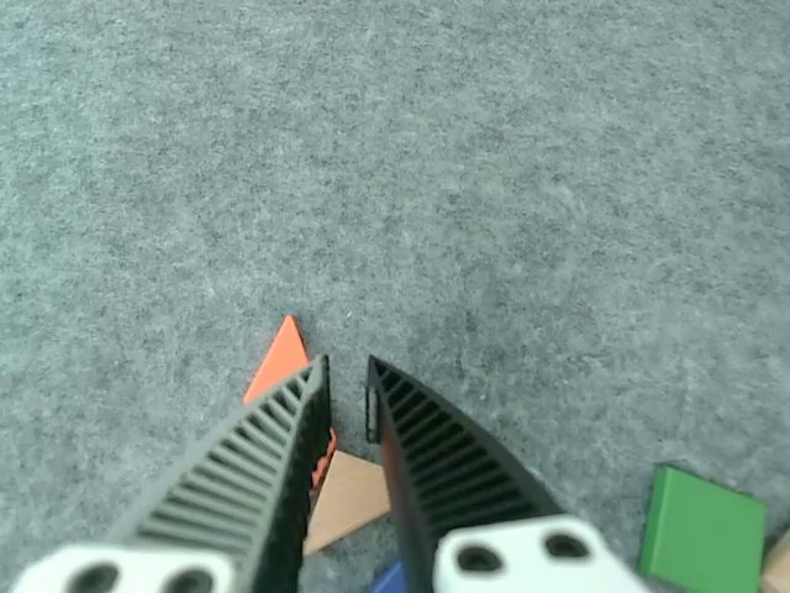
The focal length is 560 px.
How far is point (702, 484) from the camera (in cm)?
19.0
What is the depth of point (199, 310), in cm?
20.5
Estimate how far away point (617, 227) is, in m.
0.236
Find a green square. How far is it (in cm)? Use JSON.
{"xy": [701, 535], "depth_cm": 18.4}
